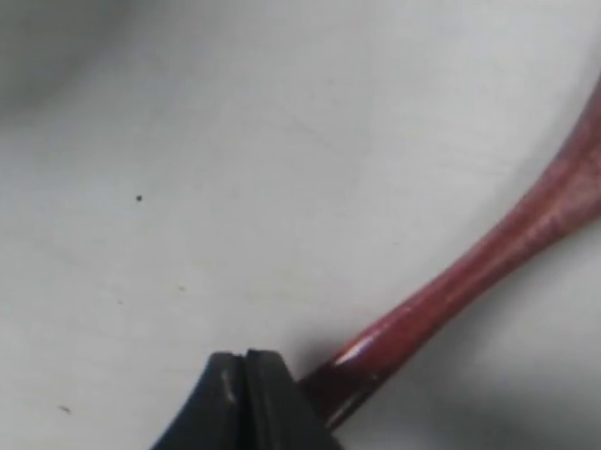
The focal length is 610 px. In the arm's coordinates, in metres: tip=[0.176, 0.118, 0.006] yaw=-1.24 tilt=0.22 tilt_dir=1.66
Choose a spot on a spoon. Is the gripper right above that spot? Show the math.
Spoon: pixel (600, 173)
Spot straight below the gripper: (263, 355)
Error right in the image ≈ 0.057 m
Error up in the image ≈ 0.047 m
Image right, in the arm's axes = (cos(yaw), sin(yaw)) = (cos(-1.24), sin(-1.24)) = (0.325, -0.946)
Image up, in the arm's axes = (-sin(yaw), cos(yaw)) = (0.946, 0.325)
Move = error right · image right + error up · image up = 0.057 · (0.325, -0.946) + 0.047 · (0.946, 0.325) = (0.063, -0.039) m
Target = tip + move = (0.176, 0.118) + (0.063, -0.039) = (0.239, 0.079) m
Distance to move = √(0.063² + (-0.039)²) = 0.074 m
Lined up (within 0.02 m)? 0.074 ≥ 0.02, so no
